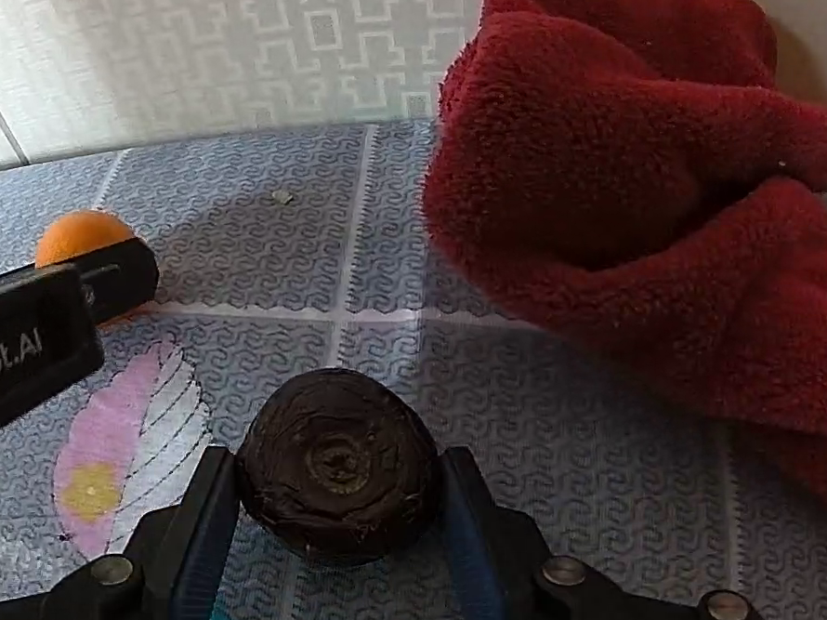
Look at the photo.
If the red towel located at x=623, y=178 were pushed sideways toward the image's middle, would it go right or left? Answer in JSON.
=> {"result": "left"}
Suppose the robot is aiming for the dark round fruit located at x=339, y=471 but is positioned above the orange located at x=81, y=232 by mistake. To fix this, should it move right or left? Answer in JSON.
=> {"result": "right"}
To make the orange located at x=81, y=232's bounding box enclose the dark round fruit located at x=339, y=471 as well, do you extend it on the right or left side? Answer in JSON.
=> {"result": "right"}
If a horizontal line sweeps up the photo from its bottom edge, which would it touch first, the orange located at x=81, y=232 or the dark round fruit located at x=339, y=471? Answer in JSON.
=> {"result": "the dark round fruit"}
